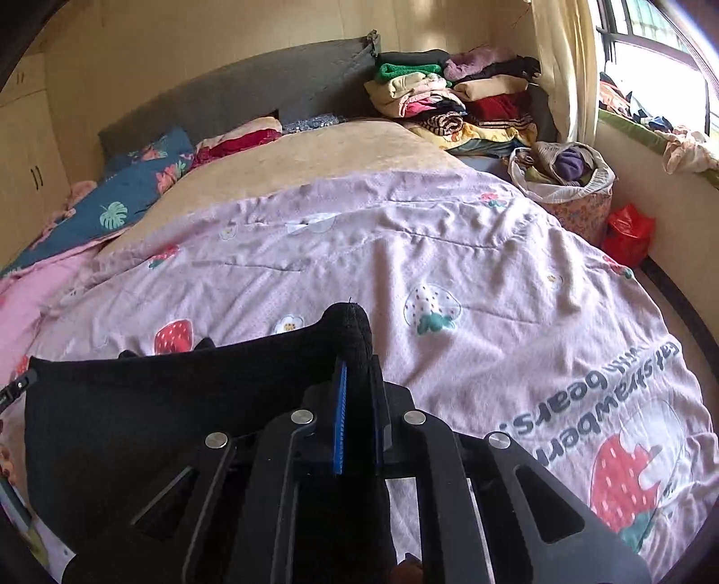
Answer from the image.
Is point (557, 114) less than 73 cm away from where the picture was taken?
No.
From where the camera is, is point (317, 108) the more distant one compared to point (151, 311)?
Yes.
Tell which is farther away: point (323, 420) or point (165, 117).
Point (165, 117).
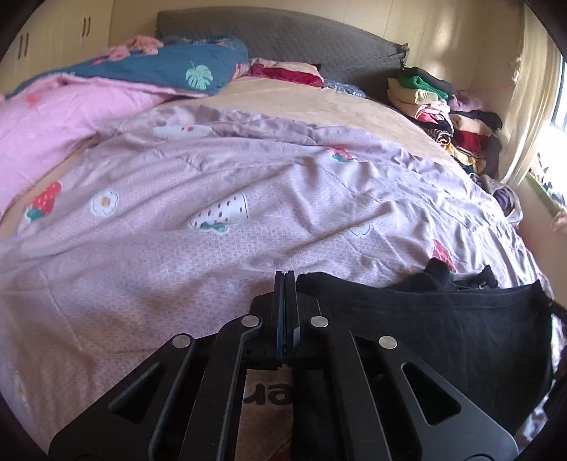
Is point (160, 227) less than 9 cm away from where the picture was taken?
No.
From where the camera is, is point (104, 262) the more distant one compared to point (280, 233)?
No.
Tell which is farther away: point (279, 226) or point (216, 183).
Point (216, 183).
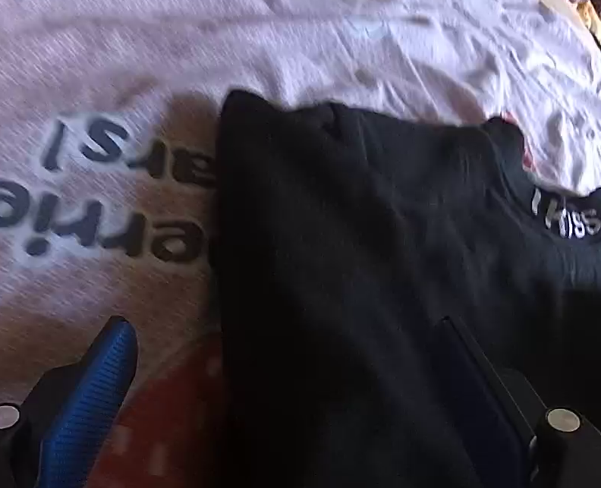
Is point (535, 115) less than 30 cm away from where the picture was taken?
No.
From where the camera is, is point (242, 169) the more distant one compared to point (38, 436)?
Yes.
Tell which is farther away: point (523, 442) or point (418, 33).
Point (418, 33).
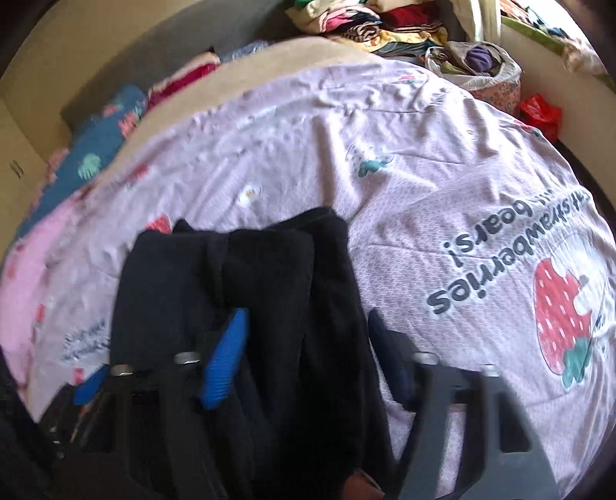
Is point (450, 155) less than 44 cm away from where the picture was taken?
Yes.
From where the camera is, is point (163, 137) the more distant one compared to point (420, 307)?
Yes.
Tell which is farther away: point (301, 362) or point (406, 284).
Point (406, 284).
